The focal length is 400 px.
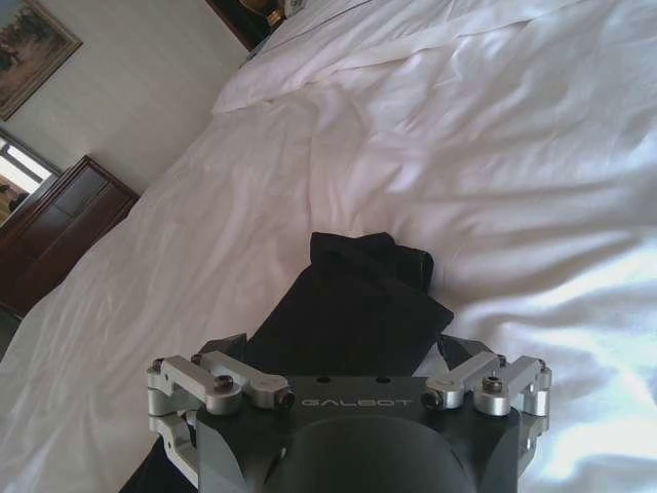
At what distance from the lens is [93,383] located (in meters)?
0.586

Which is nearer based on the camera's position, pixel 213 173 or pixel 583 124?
pixel 583 124

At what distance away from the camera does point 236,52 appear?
11.484ft

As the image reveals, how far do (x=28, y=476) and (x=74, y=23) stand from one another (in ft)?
11.286

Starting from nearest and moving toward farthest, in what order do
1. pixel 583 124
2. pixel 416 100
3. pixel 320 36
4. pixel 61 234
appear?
pixel 583 124, pixel 416 100, pixel 320 36, pixel 61 234

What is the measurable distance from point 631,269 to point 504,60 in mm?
317

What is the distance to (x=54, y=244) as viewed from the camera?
2.788 m

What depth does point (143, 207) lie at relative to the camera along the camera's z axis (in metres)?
1.346

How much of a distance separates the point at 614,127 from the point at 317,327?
263 millimetres

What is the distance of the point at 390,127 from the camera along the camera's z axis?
0.505m

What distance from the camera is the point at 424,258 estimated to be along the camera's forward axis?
29.8cm

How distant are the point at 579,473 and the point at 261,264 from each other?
0.390 metres

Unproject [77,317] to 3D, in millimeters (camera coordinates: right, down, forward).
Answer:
(-610, 170, 985)

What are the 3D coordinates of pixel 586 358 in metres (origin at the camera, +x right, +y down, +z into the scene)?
(0.136, 0.057, 0.207)

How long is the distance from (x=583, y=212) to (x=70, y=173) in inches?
125.14

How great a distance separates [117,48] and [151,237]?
2.856 metres

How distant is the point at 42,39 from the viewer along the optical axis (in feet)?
9.421

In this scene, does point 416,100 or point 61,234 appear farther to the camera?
point 61,234

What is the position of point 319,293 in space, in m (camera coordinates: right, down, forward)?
(-0.004, 0.038, 0.345)

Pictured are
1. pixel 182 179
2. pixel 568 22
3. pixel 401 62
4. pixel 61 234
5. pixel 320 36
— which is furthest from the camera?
pixel 61 234

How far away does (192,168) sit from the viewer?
3.905 ft

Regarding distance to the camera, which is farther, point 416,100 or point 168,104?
point 168,104

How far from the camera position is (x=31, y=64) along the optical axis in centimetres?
287.3
